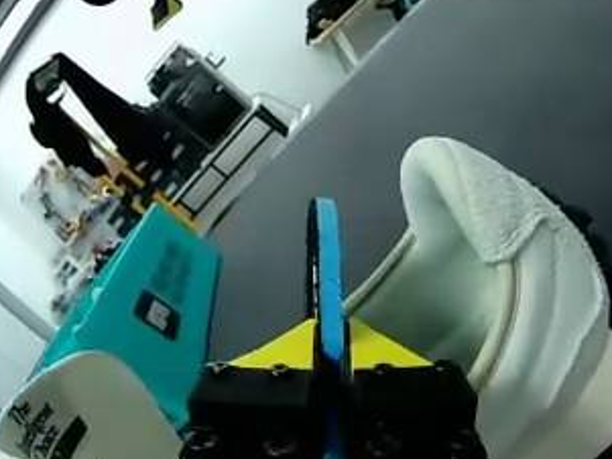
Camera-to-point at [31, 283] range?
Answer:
2.98 m
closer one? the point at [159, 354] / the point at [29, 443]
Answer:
the point at [29, 443]
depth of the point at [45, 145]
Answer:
2.24 m
